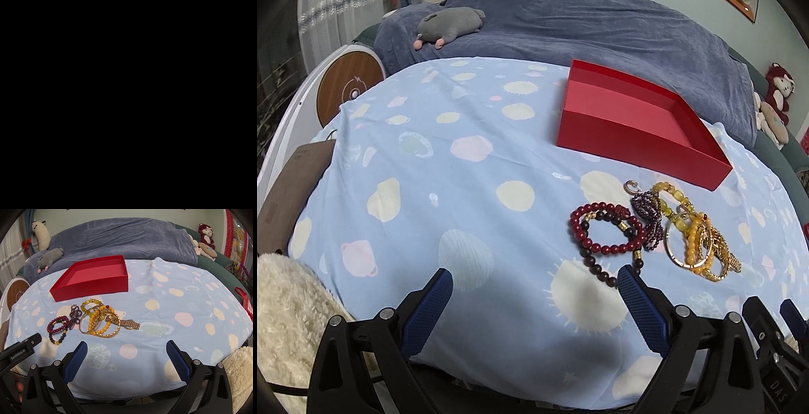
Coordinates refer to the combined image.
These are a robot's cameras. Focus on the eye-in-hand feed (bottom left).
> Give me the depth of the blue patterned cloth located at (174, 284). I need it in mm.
~293 mm.
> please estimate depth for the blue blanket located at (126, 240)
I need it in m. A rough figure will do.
~0.98 m.
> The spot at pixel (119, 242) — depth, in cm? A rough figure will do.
~99 cm.
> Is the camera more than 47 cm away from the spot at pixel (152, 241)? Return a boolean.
True
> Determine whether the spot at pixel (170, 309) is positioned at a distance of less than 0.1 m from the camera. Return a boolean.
False
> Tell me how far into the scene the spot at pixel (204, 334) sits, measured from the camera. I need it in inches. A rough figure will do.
~6 in.
